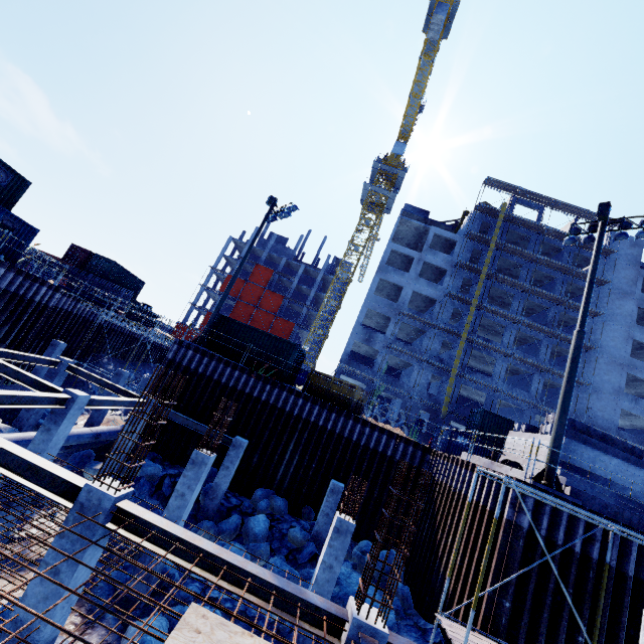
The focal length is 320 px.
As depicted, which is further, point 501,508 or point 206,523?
point 206,523

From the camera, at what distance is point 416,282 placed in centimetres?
3697

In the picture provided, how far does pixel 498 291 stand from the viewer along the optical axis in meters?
38.2

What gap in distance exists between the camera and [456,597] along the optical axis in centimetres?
1052

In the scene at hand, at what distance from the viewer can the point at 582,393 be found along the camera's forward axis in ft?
111

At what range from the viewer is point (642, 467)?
13594mm

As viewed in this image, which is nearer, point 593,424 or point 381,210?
point 593,424

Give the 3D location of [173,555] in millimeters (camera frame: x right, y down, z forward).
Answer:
(-2555, 4027, 5543)

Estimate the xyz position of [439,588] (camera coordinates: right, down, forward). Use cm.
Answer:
(428, 971, 1175)

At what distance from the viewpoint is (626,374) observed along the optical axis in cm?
3425

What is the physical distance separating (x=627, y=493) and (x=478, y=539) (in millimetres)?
7024

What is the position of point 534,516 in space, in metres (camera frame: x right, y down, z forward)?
(6.32, 5.78, 9.56)

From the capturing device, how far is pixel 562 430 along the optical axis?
424 inches

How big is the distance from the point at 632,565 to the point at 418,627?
672cm

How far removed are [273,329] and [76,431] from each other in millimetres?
43596

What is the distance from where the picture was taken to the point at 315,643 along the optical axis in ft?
30.3

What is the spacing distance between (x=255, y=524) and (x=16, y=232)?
20.7 m

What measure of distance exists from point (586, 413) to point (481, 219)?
23.5m

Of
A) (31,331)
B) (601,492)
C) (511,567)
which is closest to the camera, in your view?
(511,567)

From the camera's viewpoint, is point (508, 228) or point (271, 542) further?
point (508, 228)

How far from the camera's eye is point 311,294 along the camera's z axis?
62.0 metres

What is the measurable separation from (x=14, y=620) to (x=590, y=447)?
59.9ft

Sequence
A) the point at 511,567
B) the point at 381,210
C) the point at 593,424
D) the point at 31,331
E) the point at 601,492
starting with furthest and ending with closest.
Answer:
1. the point at 381,210
2. the point at 593,424
3. the point at 31,331
4. the point at 601,492
5. the point at 511,567
